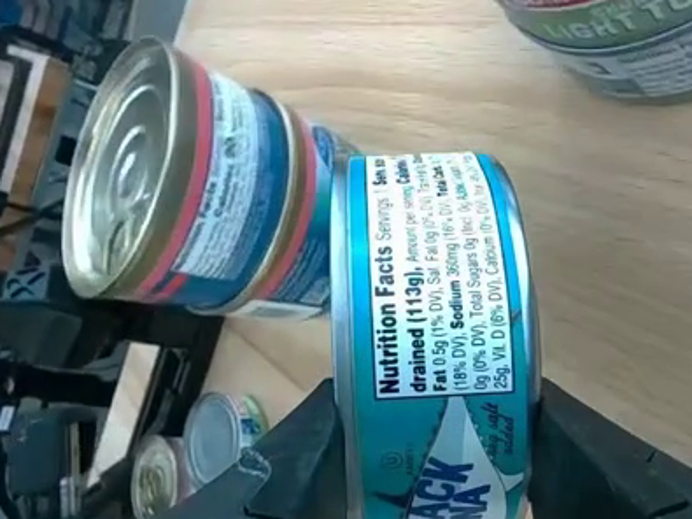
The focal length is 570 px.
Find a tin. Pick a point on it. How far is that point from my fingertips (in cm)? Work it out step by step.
Where the fingertips would meet: at (444, 408), depth ≈ 10.9 cm
Tin: at (433, 304), depth ≈ 9.0 cm
Ahead = object depth - fingertip depth = 9.0 - 10.9 = -1.9 cm
Right of the fingertips ≈ -0.4 cm
Down from the fingertips ≈ -2.0 cm
Total distance = √(ahead² + right² + down²) = √((-1.9)² + (-0.4)² + (-2.0)²) = 2.8 cm
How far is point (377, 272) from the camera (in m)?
0.092
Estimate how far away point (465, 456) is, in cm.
9.0
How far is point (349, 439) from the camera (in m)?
0.090
